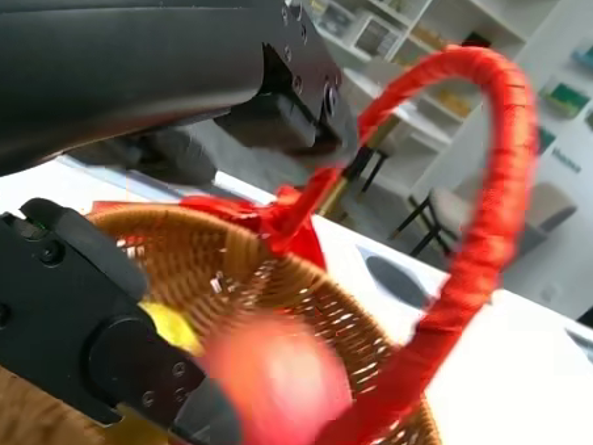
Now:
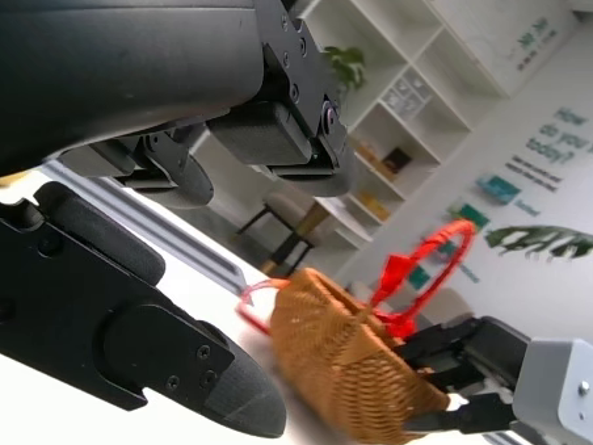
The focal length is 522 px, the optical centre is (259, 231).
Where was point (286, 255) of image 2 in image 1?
[361, 169]
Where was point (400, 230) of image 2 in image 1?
[484, 125]
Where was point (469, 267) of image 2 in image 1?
[568, 156]
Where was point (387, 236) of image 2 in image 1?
[470, 134]
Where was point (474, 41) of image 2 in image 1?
out of view
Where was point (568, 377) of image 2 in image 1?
out of view
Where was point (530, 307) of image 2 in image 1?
out of view
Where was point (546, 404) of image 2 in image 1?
out of view
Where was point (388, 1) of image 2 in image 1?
out of view
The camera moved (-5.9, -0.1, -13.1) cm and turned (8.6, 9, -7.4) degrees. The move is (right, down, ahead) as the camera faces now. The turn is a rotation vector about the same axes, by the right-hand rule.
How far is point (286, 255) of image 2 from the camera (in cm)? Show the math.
Same point in image 1: (361, 169)
Lens distortion: small
Without the rotation = (361, 169) rotated by (-8.6, -9, 7.4) degrees = (279, 256)
Parallax in x = 279 - 286 = -7 px, too small to triangulate
Depth by eye ≈ 330.4 cm
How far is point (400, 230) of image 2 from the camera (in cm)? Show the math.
Same point in image 1: (484, 125)
Lens distortion: small
Without the rotation = (484, 125) rotated by (-8.6, -9, 7.4) degrees = (396, 231)
Parallax in x = 396 - 400 = -4 px, too small to triangulate
Depth by eye ≈ 390.4 cm
